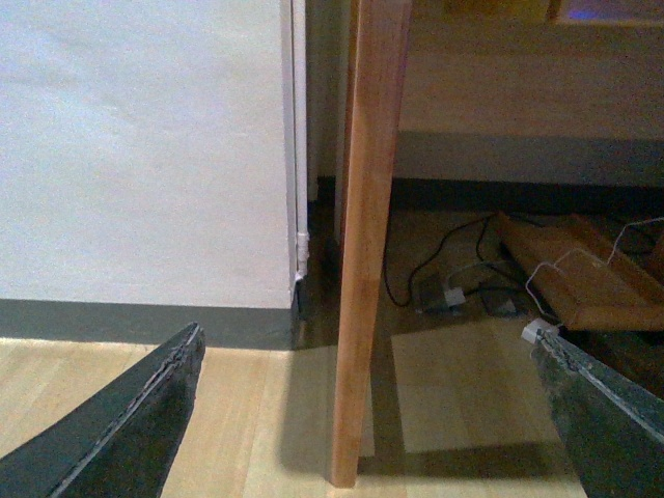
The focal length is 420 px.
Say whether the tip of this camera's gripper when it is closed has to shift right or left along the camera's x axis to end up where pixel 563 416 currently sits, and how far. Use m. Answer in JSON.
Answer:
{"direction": "right", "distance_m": 0.042}

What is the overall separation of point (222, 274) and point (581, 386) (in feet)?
2.432

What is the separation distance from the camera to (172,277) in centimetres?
77.9

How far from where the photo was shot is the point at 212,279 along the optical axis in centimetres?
78.4

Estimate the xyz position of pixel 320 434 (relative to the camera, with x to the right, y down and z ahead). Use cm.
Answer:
(-2.0, 31.0, 71.5)

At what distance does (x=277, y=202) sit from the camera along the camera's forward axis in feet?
2.348

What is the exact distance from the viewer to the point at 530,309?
1.012m

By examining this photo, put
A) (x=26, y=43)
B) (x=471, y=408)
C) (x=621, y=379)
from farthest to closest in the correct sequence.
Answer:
(x=471, y=408) > (x=26, y=43) > (x=621, y=379)

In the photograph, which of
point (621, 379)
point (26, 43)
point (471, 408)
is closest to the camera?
point (621, 379)

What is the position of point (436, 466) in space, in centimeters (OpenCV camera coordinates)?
(16.6, 33.6, 65.3)

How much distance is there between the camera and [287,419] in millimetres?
744

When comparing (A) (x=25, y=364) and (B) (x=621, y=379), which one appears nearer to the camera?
(B) (x=621, y=379)

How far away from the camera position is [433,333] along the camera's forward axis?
0.931 m

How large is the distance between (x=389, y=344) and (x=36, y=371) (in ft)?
2.351

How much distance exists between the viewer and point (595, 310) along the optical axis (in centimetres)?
76.6

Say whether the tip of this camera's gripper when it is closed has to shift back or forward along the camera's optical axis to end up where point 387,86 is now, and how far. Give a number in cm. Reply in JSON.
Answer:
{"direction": "forward", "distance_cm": 22.9}

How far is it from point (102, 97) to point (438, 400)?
2.480 ft

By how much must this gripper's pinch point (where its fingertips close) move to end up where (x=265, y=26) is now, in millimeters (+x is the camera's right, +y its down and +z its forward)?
(-101, -339, 470)

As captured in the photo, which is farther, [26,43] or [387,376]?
[387,376]

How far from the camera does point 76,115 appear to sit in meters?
0.625

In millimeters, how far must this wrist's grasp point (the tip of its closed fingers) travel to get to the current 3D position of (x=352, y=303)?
347

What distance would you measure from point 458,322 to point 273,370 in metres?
0.437

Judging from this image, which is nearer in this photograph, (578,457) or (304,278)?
(578,457)

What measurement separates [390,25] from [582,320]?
26.82 inches

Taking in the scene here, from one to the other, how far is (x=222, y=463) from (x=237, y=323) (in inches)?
10.26

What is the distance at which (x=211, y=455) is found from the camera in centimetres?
68.4

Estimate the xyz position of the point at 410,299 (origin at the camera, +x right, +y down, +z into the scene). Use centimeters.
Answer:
(19.1, 10.8, 100.7)
